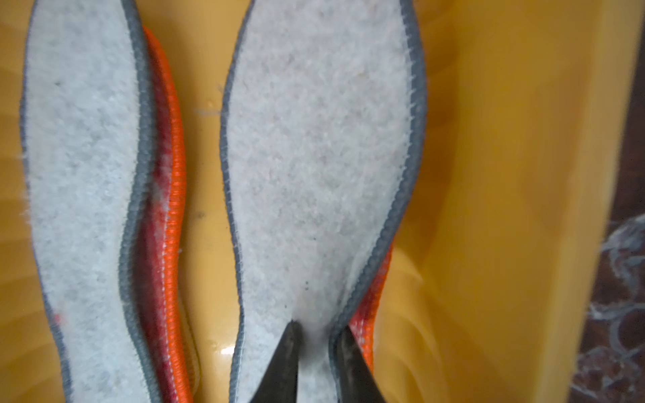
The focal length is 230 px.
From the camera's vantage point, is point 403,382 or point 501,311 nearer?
point 501,311

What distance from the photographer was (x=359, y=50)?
73mm

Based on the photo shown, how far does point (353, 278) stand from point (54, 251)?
147mm

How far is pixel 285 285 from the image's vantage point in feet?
0.294

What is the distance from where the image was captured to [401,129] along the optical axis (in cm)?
7.1

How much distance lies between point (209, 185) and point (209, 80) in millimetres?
50

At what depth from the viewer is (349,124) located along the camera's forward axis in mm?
76

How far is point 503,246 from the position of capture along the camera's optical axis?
0.201 feet

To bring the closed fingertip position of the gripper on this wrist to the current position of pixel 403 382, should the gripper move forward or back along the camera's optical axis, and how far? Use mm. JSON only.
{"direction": "forward", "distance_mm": 20}

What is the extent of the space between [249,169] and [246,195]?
1.0 cm

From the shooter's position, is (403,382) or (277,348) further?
(403,382)

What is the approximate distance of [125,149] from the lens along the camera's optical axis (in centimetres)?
9.9

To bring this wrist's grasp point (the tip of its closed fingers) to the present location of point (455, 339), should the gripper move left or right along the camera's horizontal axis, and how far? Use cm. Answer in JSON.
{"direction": "right", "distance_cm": 4.9}

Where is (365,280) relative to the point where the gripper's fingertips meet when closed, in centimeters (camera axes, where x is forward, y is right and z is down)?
(-1.5, 1.7, -2.5)

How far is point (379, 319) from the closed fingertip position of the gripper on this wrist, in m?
0.047

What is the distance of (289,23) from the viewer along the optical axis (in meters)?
0.082

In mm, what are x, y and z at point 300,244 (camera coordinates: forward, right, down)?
(86, -6, 15)

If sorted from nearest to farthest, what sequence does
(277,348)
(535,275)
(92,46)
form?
(535,275)
(277,348)
(92,46)

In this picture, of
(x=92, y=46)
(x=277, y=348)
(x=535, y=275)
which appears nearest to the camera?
(x=535, y=275)

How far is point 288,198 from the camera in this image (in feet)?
0.285

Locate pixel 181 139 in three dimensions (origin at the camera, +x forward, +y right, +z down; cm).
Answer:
(10.9, -6.4, -2.8)

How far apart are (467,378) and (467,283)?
28mm

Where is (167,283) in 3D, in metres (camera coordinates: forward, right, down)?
(0.116, -0.076, 0.039)

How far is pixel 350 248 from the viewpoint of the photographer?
0.081 metres

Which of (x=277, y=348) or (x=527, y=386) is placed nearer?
(x=527, y=386)

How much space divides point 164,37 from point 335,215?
0.406 feet

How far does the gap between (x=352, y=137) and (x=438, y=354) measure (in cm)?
8.5
